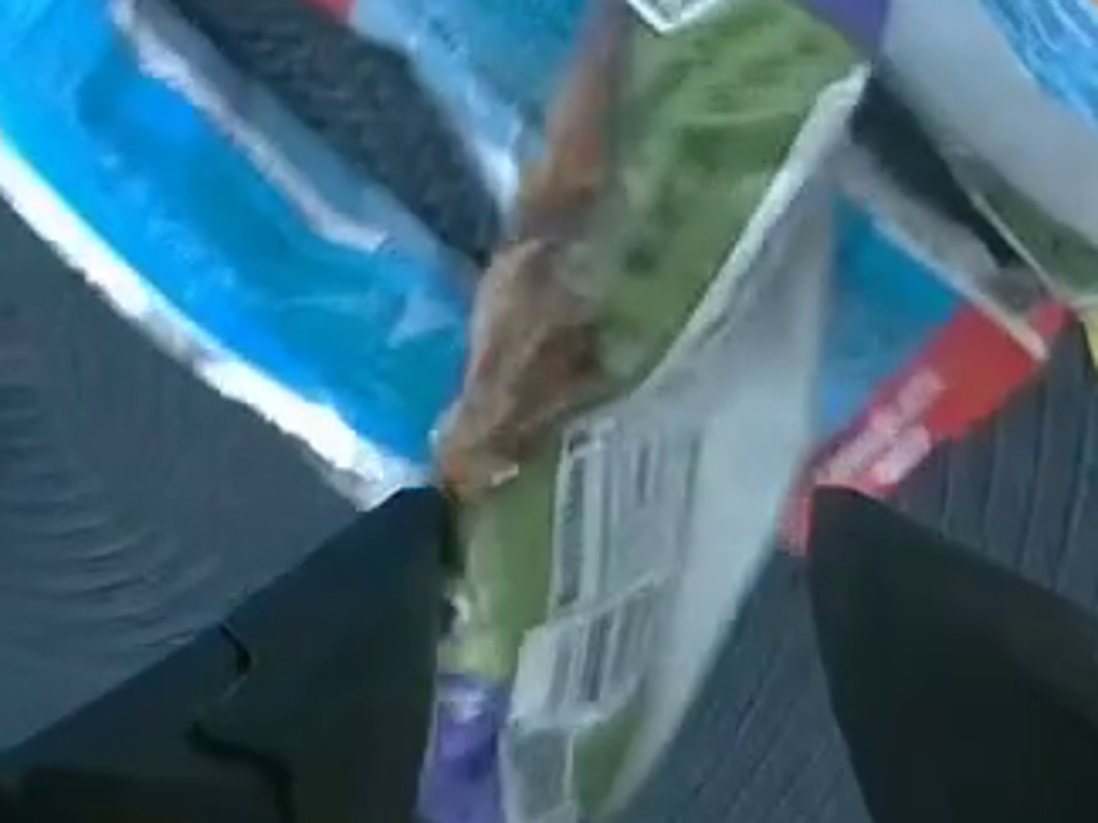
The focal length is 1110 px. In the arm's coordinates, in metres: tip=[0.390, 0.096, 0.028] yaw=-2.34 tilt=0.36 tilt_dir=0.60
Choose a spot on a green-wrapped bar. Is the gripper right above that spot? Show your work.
Green-wrapped bar: pixel (655, 303)
Spot straight below the gripper: (631, 528)
Offset right in the picture ≈ 0.003 m
Offset up in the picture ≈ 0.025 m
Picture right, in the arm's axes = (cos(yaw), sin(yaw)) = (cos(-2.34), sin(-2.34)) = (-0.696, -0.718)
Picture up, in the arm's axes = (-sin(yaw), cos(yaw)) = (0.718, -0.696)
Move = offset right × picture right + offset up × picture up = 0.003 × (-0.696, -0.718) + 0.025 × (0.718, -0.696) = (0.016, -0.020) m
Goal = tip + move = (0.390, 0.096) + (0.016, -0.020) = (0.406, 0.076) m
Distance to move = √(0.016² + (-0.020)²) = 0.026 m
Lined up (within 0.02 m)? 0.026 ≥ 0.02, so no
